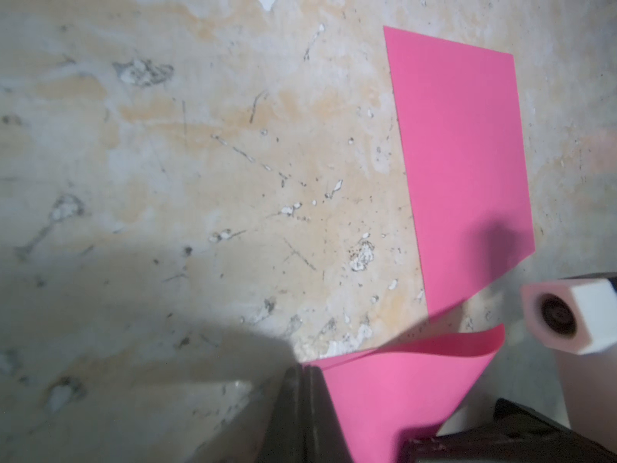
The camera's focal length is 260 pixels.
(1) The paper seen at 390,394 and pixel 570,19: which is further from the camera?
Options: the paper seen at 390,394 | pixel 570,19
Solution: pixel 570,19
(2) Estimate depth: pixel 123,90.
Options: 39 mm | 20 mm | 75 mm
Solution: 75 mm
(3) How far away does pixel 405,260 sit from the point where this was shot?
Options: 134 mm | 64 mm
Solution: 134 mm
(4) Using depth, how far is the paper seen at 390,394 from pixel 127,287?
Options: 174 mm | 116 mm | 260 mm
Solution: 116 mm
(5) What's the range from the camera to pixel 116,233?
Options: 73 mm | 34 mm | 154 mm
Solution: 73 mm
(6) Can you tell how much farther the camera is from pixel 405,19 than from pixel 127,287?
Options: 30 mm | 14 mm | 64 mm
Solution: 64 mm
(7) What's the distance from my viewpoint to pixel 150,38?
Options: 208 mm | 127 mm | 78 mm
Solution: 78 mm
